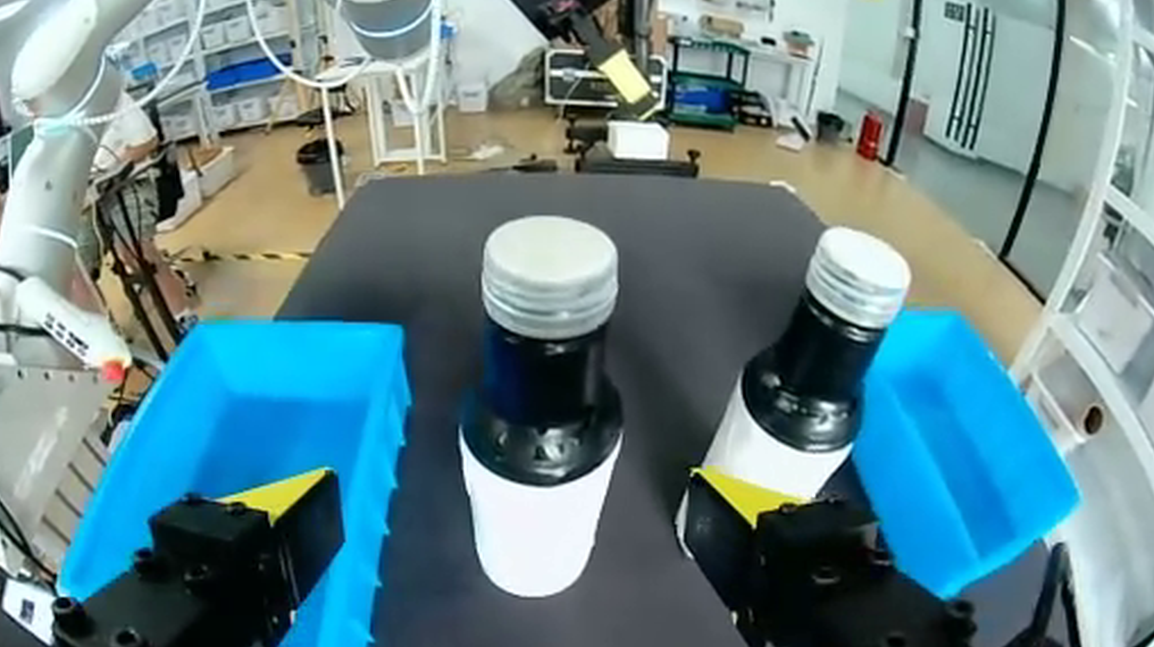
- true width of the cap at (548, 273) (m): 0.04
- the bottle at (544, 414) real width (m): 0.06
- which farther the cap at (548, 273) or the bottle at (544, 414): bottle
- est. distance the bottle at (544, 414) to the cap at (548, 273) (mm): 48
